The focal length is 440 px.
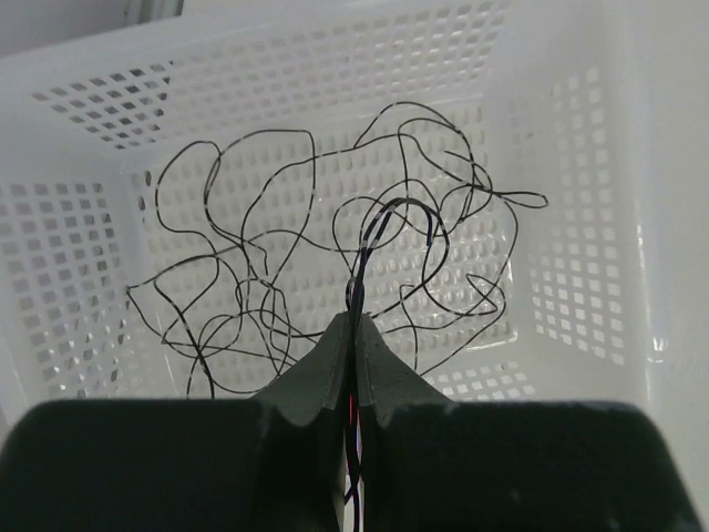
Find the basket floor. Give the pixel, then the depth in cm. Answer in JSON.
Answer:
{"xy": [499, 325], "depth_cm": 32.9}

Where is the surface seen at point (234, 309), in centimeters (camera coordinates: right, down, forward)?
(-9.1, 2.7, 32.3)

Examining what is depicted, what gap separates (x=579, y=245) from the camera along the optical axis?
0.256m

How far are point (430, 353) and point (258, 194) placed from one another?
0.173m

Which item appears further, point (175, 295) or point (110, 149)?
point (175, 295)

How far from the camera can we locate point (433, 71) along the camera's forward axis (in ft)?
0.884

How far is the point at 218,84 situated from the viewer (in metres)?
0.244

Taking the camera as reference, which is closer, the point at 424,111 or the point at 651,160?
the point at 651,160

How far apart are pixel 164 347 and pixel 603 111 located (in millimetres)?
322

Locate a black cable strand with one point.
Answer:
(362,266)

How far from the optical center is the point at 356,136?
30.2 centimetres

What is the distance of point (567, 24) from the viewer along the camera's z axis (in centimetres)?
21.3

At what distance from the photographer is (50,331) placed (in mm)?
247

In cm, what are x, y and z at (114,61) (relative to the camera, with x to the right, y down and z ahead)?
(-11.6, -10.1, 20.6)

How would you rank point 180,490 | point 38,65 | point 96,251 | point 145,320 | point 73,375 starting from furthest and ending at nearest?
point 145,320 → point 96,251 → point 73,375 → point 38,65 → point 180,490

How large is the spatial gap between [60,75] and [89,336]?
0.153 m

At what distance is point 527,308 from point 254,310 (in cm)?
20.3

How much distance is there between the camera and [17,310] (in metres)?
0.232

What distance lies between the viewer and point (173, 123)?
0.276 meters
